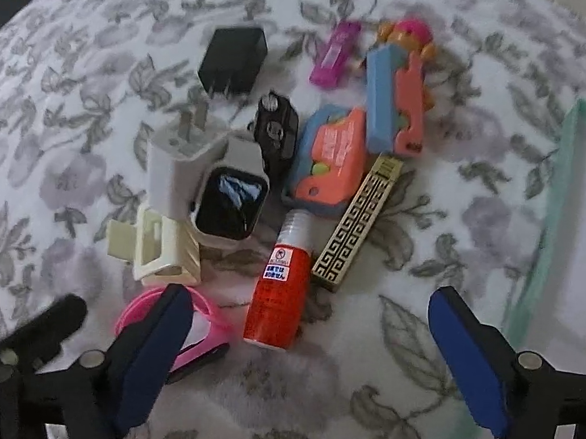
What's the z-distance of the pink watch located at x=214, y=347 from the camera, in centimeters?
Approximately 15.8 cm.
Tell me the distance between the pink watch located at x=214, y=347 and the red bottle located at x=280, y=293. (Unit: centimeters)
~4.4 cm
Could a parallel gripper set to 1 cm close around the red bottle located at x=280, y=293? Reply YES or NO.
NO
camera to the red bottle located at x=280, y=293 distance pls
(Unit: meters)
I'd say 0.164 m.
